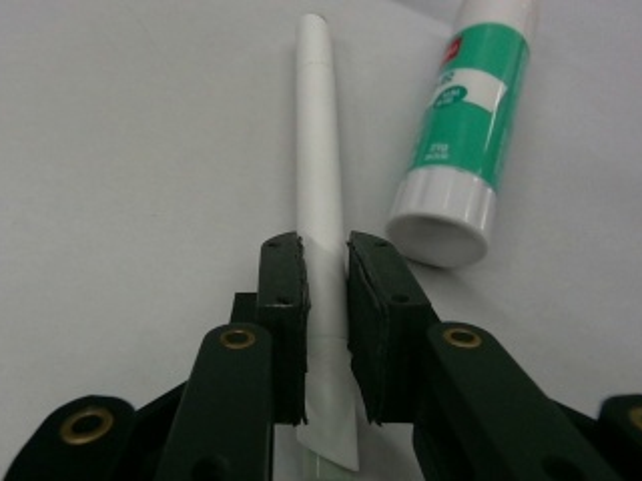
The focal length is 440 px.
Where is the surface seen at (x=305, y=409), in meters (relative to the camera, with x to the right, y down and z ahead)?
(-0.003, 0.031, 0.081)

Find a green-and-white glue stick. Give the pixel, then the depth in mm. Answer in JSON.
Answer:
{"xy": [462, 121], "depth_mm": 116}

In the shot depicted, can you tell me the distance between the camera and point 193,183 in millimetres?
135

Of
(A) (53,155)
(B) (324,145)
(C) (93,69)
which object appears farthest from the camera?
(C) (93,69)

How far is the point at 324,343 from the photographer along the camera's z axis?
0.085 metres

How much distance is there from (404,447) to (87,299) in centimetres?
9.0

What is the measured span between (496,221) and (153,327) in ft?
0.331

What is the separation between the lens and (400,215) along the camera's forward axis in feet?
0.352

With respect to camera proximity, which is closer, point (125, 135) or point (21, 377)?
point (21, 377)

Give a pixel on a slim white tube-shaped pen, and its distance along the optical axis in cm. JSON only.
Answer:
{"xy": [322, 151], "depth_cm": 11.7}

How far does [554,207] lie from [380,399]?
91mm

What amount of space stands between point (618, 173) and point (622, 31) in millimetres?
69

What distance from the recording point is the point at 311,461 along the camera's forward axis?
0.078 m

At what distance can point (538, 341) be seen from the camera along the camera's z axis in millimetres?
113

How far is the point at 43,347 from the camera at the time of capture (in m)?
0.109

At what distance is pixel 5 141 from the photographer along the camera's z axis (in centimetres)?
14.3

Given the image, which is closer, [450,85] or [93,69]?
[450,85]

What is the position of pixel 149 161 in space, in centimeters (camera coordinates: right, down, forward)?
(-5.6, -2.6, 13.9)

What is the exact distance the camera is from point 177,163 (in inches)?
5.46
